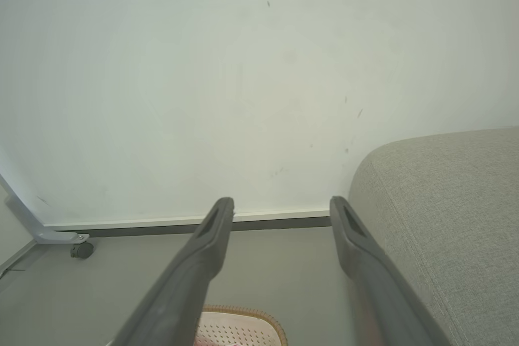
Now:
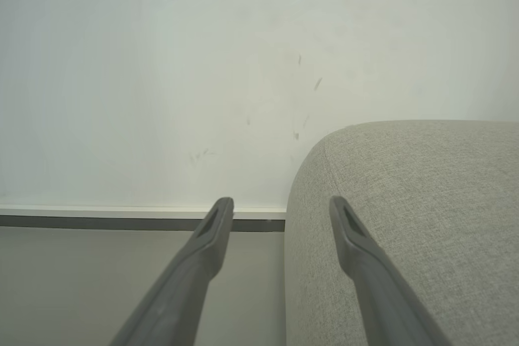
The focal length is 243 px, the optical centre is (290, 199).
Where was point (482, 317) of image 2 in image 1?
[448, 229]
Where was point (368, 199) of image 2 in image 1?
[400, 188]
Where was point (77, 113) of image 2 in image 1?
[198, 153]
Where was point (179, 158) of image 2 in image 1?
[264, 176]
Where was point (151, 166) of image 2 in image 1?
[245, 183]
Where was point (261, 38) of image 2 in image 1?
[319, 90]
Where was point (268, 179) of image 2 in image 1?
[328, 184]
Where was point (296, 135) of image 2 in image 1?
[346, 150]
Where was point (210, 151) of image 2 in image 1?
[285, 168]
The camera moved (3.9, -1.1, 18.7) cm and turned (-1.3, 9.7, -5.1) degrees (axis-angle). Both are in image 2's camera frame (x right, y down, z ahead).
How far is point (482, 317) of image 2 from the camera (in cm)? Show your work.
Same point in image 1: (448, 229)
Lens distortion: too large to triangulate
Depth by eye: about 10.2 cm
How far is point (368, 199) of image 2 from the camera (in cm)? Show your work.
Same point in image 1: (400, 188)
Lens distortion: small
With the camera's turn undone = (400, 188) rotated by (1.3, -9.7, 5.1) degrees = (354, 191)
Disparity in x = 354 - 368 = -14 px
Pixels from centre = 354 - 290 = 64 px
Depth = (focal length * move right - pixels from centre * move ahead) / disparity = (243 * 3.9 - 64 * 18.7) / (-14) = (947.7 - 1196.8) / (-14) = -249.1 / (-14) = 17.8 cm
